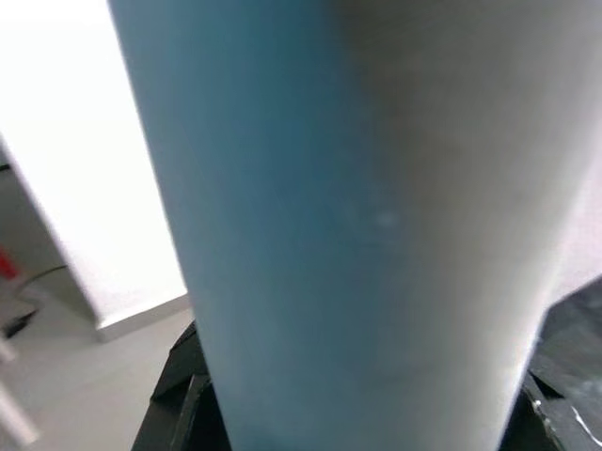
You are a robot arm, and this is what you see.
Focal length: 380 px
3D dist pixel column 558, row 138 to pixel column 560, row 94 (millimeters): 5
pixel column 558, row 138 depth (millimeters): 42
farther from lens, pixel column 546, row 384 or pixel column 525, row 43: pixel column 546, row 384
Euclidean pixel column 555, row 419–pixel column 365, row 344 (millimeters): 38
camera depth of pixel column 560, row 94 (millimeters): 40
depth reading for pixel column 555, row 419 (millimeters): 60
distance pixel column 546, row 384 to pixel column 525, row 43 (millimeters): 58
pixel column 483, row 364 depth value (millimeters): 60
